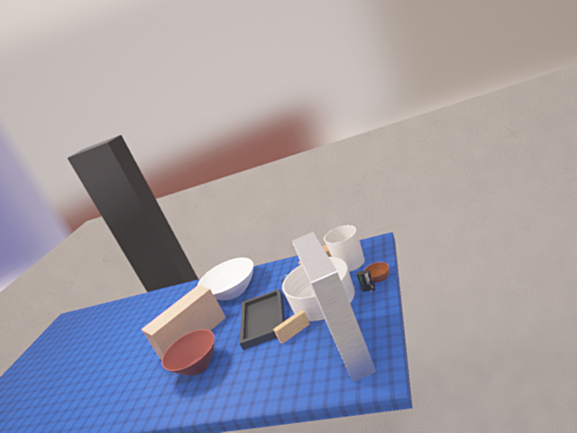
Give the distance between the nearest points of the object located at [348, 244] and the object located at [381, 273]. 4.7 centimetres
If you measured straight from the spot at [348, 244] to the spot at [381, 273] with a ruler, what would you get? 10.8 centimetres
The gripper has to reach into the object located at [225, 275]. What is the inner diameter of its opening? 16.2 centimetres
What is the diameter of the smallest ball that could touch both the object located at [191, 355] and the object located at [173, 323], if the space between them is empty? 2.4 centimetres
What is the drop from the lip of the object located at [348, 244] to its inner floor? 8.5 centimetres
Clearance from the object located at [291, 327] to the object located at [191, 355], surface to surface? 13.5 centimetres
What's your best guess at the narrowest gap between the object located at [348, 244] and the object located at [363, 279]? 9.2 centimetres
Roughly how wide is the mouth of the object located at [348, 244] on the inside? 8.2 centimetres
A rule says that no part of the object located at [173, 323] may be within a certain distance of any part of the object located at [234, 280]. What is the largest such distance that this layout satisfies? 0.8 centimetres
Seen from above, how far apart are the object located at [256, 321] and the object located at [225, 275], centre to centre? 21.2 centimetres
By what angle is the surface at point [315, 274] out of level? 1 deg
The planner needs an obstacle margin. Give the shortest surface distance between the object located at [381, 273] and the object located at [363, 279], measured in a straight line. 1.4 centimetres
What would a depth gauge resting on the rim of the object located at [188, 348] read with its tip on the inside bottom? 5.0 centimetres
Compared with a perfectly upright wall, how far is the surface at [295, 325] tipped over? 1 deg
